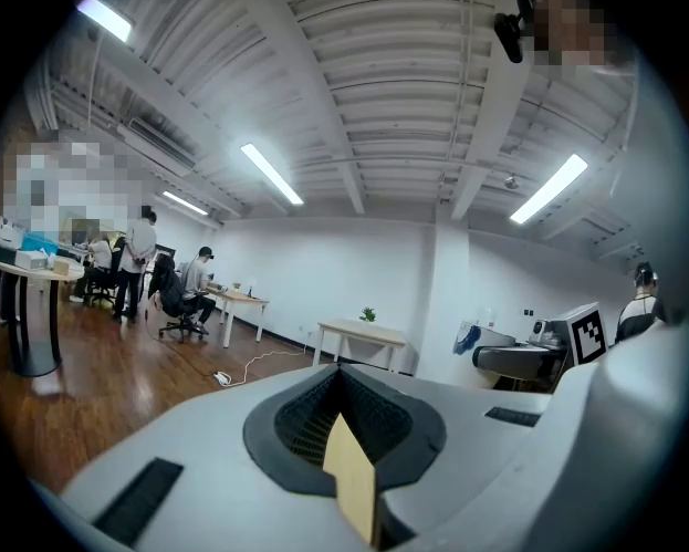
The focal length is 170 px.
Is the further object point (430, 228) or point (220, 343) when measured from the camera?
point (430, 228)

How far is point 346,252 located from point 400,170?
61.47 inches

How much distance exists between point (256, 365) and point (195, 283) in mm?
1329

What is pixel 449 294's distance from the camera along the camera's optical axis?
2186 mm

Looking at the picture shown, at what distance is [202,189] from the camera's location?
2.76 meters

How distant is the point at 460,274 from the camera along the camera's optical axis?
2.19 m

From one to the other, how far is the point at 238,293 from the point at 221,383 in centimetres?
167.4

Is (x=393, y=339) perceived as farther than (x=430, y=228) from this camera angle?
No

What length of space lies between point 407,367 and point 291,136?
3706 mm

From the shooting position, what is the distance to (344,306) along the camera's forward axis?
2.77 metres

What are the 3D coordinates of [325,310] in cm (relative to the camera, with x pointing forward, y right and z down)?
(284.8, -32.6, 59.7)

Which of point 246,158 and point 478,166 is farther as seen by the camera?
point 246,158

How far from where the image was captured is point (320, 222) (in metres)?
3.17

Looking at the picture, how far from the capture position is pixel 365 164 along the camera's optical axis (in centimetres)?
206.9

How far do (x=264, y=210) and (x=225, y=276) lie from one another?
192.5 centimetres

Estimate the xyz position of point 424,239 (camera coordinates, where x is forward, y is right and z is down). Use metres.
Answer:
(2.597, 1.323, -0.607)

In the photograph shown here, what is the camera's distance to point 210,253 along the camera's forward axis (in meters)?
2.01

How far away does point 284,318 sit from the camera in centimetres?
303.8

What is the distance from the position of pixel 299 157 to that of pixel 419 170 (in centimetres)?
173.7

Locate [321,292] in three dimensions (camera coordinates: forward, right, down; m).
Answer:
(2.921, -0.411, 0.294)

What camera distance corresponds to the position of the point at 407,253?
8.639 ft

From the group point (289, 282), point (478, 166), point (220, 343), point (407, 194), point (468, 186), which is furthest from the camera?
point (289, 282)

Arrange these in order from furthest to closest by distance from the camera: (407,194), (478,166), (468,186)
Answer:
1. (407,194)
2. (468,186)
3. (478,166)
